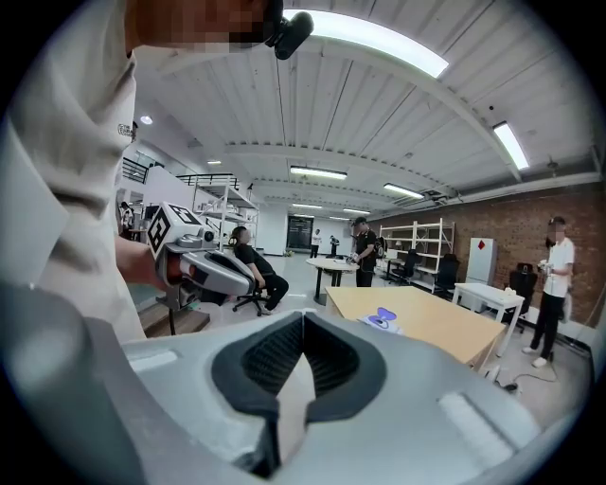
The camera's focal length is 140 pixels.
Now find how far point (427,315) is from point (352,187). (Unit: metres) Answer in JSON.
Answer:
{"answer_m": 4.39}
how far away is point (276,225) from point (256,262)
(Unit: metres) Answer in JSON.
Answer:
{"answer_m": 4.16}
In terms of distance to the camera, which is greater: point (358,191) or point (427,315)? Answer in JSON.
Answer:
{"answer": "point (358,191)"}
